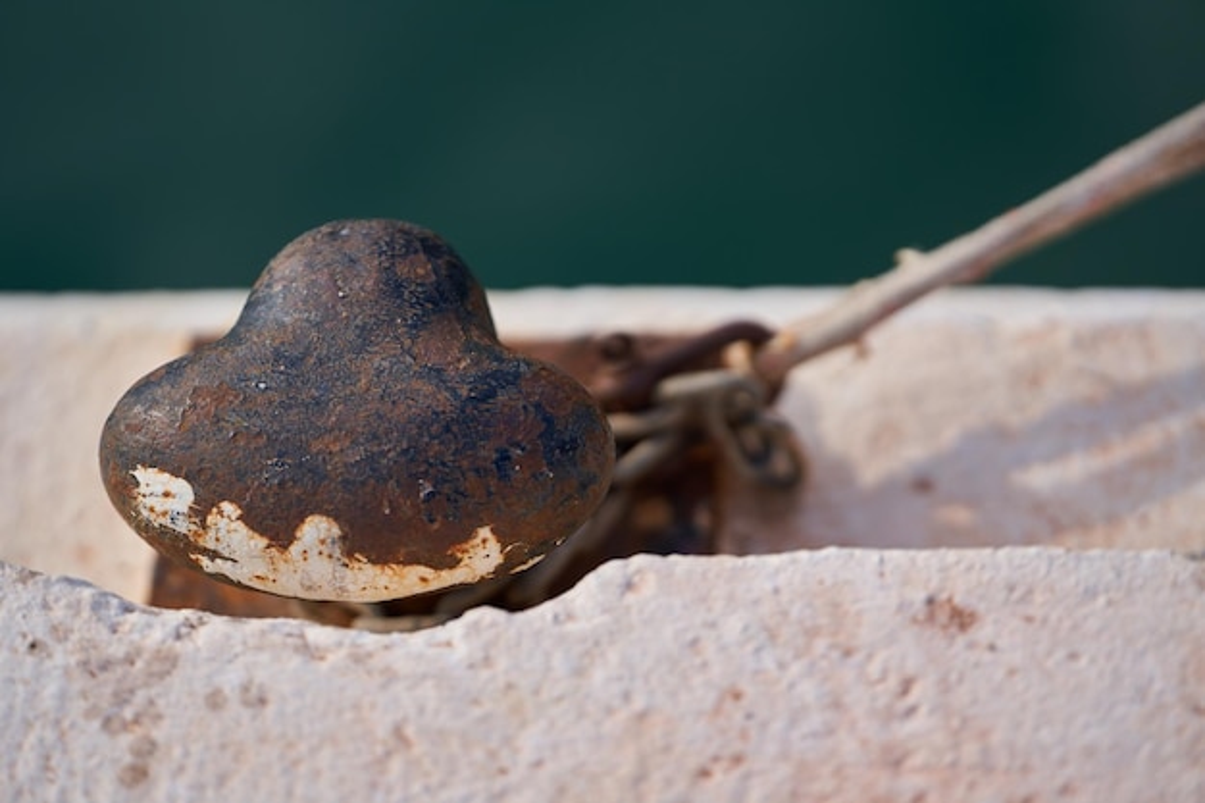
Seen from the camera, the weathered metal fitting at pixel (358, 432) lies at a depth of 104 cm.
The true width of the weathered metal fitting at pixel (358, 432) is 22 cm.
